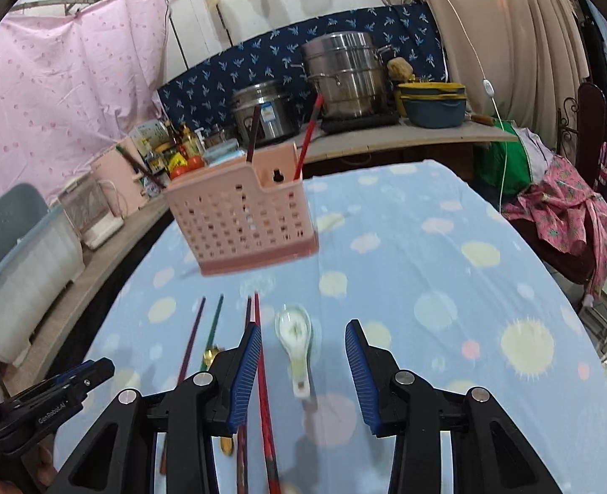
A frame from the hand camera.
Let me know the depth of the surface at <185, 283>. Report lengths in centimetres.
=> 38.0 cm.
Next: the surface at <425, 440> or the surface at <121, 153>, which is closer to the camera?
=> The surface at <425, 440>.
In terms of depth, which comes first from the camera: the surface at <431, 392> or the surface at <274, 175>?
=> The surface at <431, 392>.
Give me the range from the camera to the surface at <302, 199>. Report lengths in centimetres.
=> 32.8 cm.
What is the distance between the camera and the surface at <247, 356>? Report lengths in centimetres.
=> 9.5 cm.
